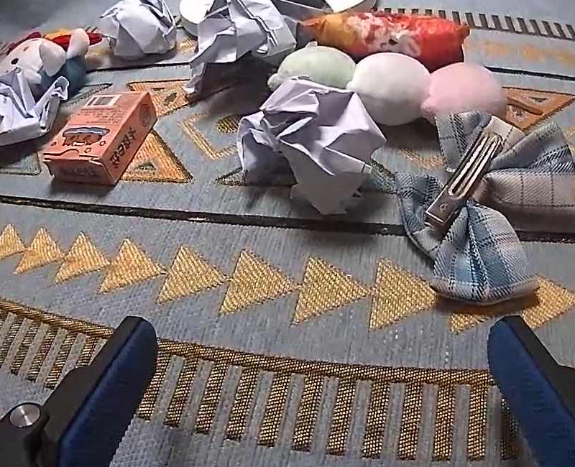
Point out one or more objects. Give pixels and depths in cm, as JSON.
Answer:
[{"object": "white cat plush", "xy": [39, 64], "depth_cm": 25.3}, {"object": "crumpled paper ball", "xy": [312, 146], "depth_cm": 15.1}, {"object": "orange carton", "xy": [103, 139], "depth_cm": 19.8}, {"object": "red snack packet", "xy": [391, 35], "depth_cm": 19.9}, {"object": "plaid bow hair clip", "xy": [484, 204], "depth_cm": 15.9}, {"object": "patterned mat", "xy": [330, 380], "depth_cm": 13.4}]

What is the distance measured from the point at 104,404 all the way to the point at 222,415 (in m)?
0.05

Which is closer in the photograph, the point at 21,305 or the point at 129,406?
the point at 129,406

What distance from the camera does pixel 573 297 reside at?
13.6cm

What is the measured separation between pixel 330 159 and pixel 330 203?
0.067 ft

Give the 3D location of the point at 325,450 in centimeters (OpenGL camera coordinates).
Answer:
(1.0, -6.5, -12.0)

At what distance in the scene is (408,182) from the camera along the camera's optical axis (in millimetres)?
166

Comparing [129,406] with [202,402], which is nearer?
[129,406]

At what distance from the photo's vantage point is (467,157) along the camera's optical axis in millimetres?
162

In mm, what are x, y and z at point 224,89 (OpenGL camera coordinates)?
(-37, 83, -246)

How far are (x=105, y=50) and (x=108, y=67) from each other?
34 millimetres

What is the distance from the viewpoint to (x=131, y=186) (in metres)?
0.20

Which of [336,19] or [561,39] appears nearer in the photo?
[336,19]

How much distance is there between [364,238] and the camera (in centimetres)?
16.8

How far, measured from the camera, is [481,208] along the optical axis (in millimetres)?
151

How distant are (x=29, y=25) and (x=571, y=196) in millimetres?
508

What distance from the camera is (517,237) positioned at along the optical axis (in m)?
0.15

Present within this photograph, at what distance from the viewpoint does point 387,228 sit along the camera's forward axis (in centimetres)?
17.0
